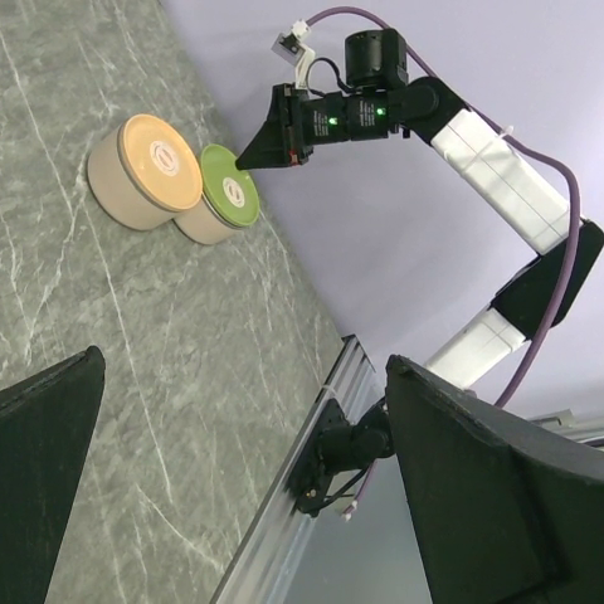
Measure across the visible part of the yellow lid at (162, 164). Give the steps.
True size: about 11.3 cm
Edges: (134, 116), (188, 208)
Size in the image = sqrt((188 - 134)^2 + (208 - 116)^2) = 107 px
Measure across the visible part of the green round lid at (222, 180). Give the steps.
True size: about 11.2 cm
Edges: (202, 153), (254, 222)
Size in the image = sqrt((254 - 202)^2 + (222 - 153)^2) = 86 px
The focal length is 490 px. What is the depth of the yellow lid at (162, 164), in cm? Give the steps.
Distance = focal length * true size / size in the image = 490 * 11.3 / 107 = 51.7 cm
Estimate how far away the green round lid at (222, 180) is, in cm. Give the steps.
Distance = focal length * true size / size in the image = 490 * 11.2 / 86 = 63.8 cm
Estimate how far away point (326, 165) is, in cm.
84.0
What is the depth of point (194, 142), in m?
0.74
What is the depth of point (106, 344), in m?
0.50
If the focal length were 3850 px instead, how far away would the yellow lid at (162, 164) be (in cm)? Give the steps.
Distance = focal length * true size / size in the image = 3850 * 11.3 / 107 = 406.6 cm
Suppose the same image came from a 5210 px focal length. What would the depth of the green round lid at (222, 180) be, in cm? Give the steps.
Distance = focal length * true size / size in the image = 5210 * 11.2 / 86 = 678.5 cm
